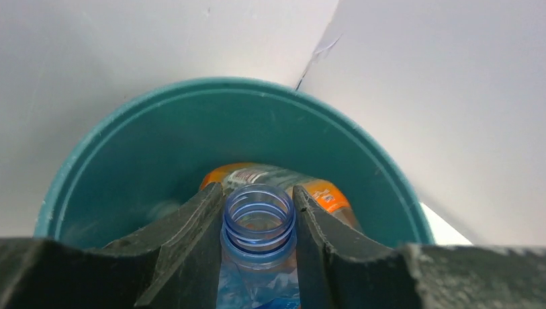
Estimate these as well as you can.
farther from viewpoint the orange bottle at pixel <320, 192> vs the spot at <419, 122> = spot at <419, 122>
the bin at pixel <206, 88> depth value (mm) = 234
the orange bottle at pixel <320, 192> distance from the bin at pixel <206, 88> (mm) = 124
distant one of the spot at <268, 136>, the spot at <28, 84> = spot at <268, 136>
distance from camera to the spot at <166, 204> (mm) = 300
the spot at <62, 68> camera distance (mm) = 208
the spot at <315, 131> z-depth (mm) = 263
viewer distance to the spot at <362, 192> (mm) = 251
